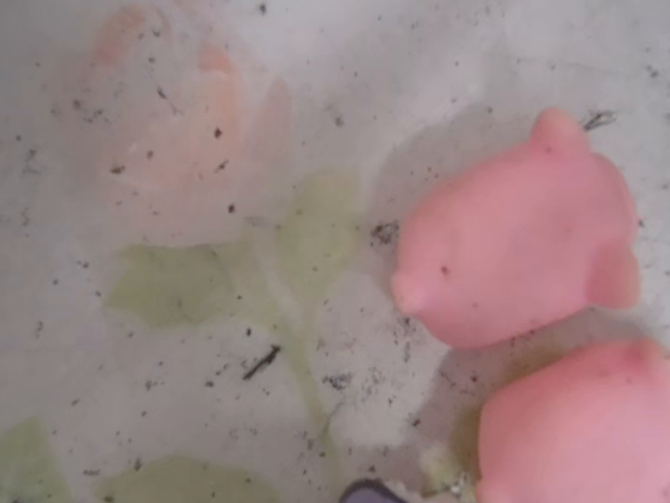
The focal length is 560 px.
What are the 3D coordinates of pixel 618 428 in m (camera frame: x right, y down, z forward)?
(0.048, 0.028, 0.090)

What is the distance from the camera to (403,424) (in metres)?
0.111

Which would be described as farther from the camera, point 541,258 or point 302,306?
point 302,306

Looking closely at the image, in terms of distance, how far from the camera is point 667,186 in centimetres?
11.8

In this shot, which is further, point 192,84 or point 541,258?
point 192,84

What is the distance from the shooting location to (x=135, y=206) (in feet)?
0.381

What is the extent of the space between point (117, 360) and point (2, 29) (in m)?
0.065

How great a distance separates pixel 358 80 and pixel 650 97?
2.50 inches

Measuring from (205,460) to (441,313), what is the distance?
0.178ft

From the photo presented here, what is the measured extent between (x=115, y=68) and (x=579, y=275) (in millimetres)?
96

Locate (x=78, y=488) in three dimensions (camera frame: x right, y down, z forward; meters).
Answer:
(-0.049, 0.043, 0.109)

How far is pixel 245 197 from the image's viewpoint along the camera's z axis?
0.117 m

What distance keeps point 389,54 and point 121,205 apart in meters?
0.061

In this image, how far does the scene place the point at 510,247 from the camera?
3.64 inches

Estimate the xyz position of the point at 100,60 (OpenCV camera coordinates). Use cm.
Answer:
(-4.6, -3.5, 12.0)

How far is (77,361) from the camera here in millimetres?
112

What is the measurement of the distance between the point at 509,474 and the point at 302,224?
0.195 ft

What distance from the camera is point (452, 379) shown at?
0.112 metres

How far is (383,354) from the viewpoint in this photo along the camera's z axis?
11.3 centimetres

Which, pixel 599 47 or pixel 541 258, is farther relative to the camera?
pixel 599 47

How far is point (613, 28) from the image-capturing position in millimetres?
122
